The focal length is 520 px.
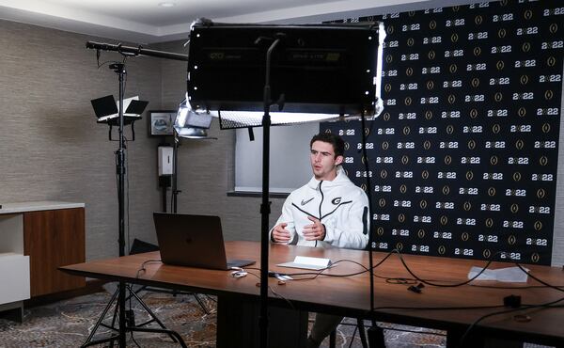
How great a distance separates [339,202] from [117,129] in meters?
2.96

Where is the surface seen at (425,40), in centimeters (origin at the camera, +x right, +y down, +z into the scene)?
(118, -109, 430)

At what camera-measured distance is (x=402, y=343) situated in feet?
11.2

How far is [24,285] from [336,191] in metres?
2.43

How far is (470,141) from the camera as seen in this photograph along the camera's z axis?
162 inches

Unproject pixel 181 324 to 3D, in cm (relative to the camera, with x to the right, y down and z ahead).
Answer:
(-72, 108, 374)

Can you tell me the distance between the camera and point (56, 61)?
4.65 m

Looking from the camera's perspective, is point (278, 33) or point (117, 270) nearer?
point (278, 33)

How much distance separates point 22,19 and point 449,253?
3.99 metres

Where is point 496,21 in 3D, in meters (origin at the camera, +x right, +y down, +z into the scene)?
(1.65, -1.17, 4.01)

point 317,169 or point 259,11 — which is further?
point 259,11

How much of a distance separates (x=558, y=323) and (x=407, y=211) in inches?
120

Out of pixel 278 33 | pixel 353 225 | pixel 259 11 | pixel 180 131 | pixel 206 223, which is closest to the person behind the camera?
pixel 278 33

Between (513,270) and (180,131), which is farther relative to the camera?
(180,131)

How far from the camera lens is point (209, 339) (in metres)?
3.42

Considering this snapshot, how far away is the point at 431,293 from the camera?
1672 mm

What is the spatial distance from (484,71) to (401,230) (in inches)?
56.4

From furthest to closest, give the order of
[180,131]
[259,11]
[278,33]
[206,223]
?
[259,11], [180,131], [206,223], [278,33]

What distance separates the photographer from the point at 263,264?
140 centimetres

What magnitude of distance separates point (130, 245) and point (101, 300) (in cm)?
99

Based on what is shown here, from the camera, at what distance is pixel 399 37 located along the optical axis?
174 inches

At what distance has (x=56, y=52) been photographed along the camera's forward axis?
4656 mm

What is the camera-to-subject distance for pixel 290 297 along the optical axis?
1.61 metres
